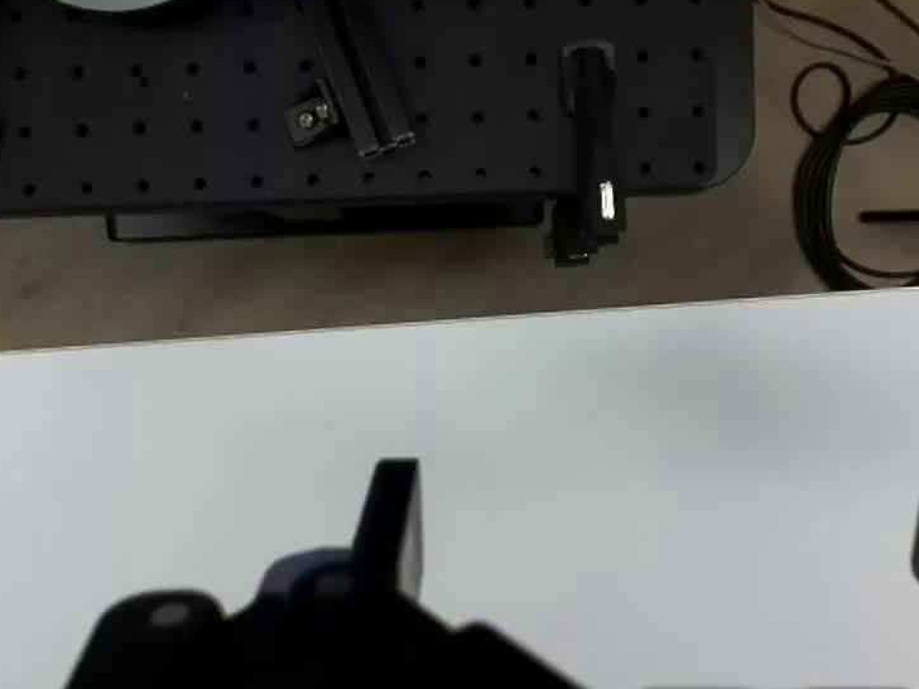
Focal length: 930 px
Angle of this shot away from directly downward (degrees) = 2
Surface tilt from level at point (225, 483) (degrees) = 0
